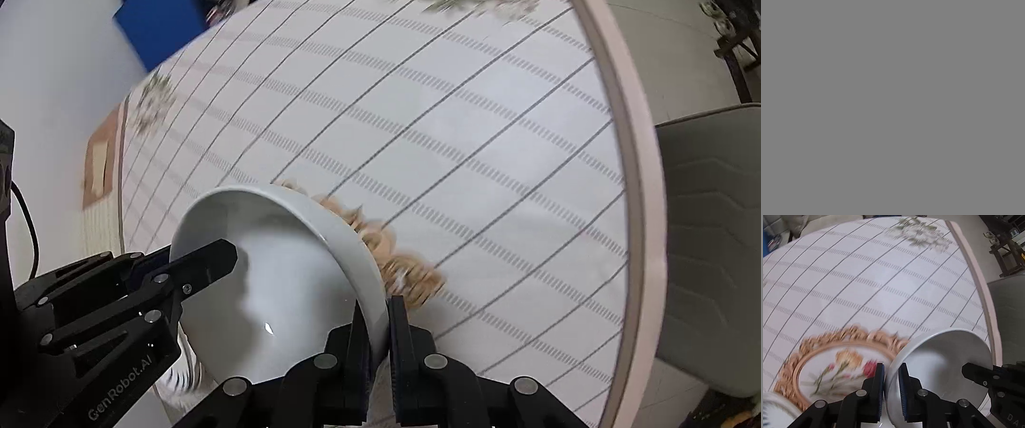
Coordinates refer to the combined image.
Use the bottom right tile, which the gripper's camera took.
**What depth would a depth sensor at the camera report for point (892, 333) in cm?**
~27.4 cm

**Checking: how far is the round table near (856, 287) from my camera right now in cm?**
~27.3 cm

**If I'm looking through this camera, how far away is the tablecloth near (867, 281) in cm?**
~27.9 cm

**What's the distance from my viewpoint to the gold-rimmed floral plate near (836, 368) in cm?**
~24.7 cm

